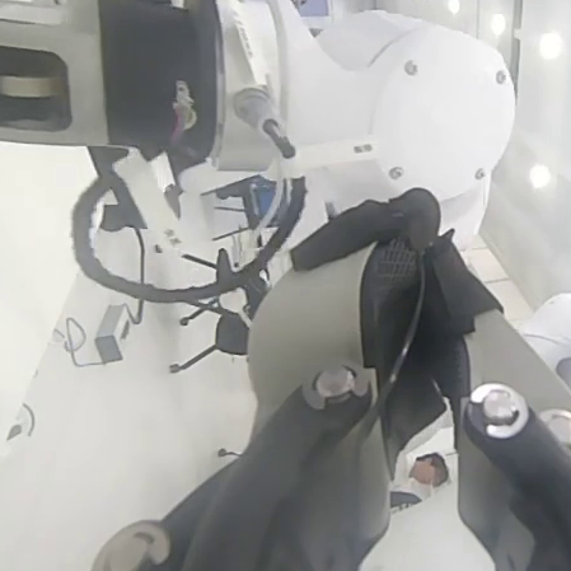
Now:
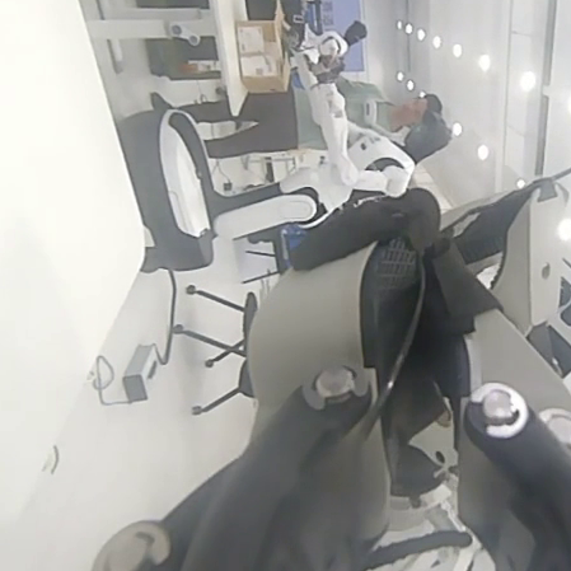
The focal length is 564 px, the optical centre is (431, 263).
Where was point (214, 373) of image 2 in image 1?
[189, 330]
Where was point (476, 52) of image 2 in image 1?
out of view
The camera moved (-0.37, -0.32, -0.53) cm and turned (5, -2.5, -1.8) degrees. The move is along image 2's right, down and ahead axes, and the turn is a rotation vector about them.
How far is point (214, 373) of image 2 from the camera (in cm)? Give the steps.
Match in image 1: (189, 330)
Lens distortion: small
Corrected for the turn = (189, 330) rotated by (-5, 2.5, 1.8) degrees = (212, 372)
Shift in x = 212 - 214 = -2 px, too small to triangulate
Estimated depth: about 336.8 cm
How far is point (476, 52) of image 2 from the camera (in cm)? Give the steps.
Match in image 1: out of view, so can't triangulate
Estimated depth: about 749.5 cm
